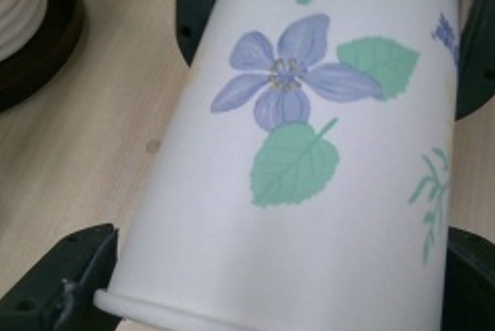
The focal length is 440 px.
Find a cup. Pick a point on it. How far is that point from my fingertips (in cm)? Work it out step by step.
Where the fingertips would meet: at (263, 253), depth ~ 11.4 cm
Cup: at (283, 258), depth ~ 5.4 cm
Forward = object depth - fingertip depth = 5.4 - 11.4 = -6.0 cm
Right of the fingertips ~ -0.3 cm
Down from the fingertips ~ -0.3 cm
Total distance = sqrt(forward**2 + right**2 + down**2) = sqrt((-6.0)**2 + (-0.3)**2 + (-0.3)**2) = 6.0 cm
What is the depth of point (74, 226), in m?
0.158
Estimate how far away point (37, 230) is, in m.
0.158
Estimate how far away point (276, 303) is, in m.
0.052
